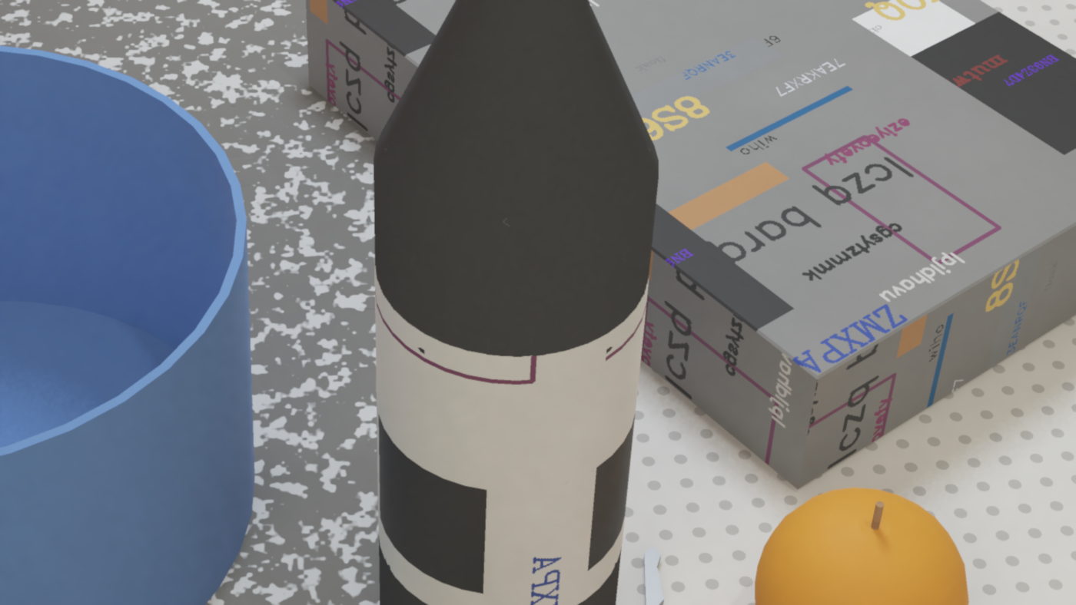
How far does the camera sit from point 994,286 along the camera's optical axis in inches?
29.50

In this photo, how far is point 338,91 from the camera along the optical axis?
0.880 m

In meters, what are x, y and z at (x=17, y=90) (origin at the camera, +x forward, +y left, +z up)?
(0.724, 0.177, 0.072)

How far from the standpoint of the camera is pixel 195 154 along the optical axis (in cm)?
69.5

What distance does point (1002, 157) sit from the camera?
0.792 metres

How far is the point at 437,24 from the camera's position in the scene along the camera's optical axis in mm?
841

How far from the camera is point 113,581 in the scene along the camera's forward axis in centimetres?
63.7

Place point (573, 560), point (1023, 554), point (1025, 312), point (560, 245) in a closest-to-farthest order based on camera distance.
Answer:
point (560, 245), point (573, 560), point (1023, 554), point (1025, 312)

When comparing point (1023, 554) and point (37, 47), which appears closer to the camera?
point (1023, 554)

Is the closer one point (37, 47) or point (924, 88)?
point (924, 88)

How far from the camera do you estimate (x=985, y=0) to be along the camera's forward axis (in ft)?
3.181

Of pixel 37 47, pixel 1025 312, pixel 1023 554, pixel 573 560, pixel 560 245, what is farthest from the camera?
pixel 37 47

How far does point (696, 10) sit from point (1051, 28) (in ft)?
0.636

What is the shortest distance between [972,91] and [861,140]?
57mm

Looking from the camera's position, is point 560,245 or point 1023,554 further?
point 1023,554

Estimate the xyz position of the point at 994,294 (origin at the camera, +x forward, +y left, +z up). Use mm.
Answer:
(753, -161, 3)

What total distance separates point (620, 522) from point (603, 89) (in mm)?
161

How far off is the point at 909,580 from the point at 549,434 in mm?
127

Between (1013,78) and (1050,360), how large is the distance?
0.115 meters

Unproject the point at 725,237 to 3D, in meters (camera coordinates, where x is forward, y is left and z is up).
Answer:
(0.752, -0.066, 0.023)

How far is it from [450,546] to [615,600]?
8.0 cm

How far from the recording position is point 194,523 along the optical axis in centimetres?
65.8

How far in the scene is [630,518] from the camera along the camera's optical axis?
2.379 feet
